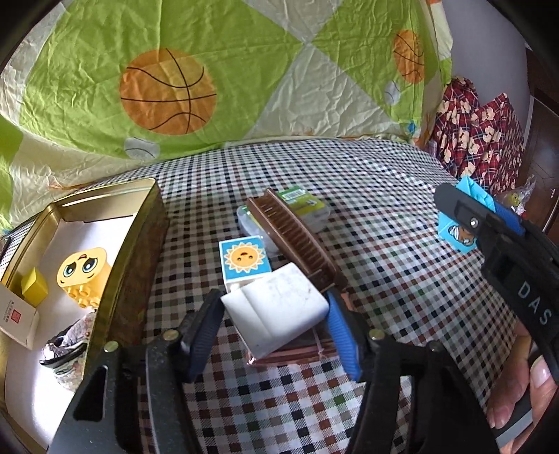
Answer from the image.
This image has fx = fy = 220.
Query: Which one is less deep in the scene, the green label at column 304, row 206 or the flat pinkish-brown case at column 307, row 349? Return JSON.
Result: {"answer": "flat pinkish-brown case"}
Query: Say the depth of the sun-face cube at column 245, row 260. Answer in inches. Return JSON.
Result: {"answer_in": 5.5}
Query: What depth would a depth sensor at the camera report for the brown comb at column 297, row 238, in inches? Return JSON.
Result: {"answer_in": 6.2}
Query: Give me the range from the camera to the checked cloth at column 367, row 217. Answer in inches. Return JSON.
Result: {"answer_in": 8.9}
Query: Can you tell me whether the white block at column 276, row 313 or the gold tin at column 140, row 251 is closer to the camera? Return JSON.
Result: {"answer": "white block"}
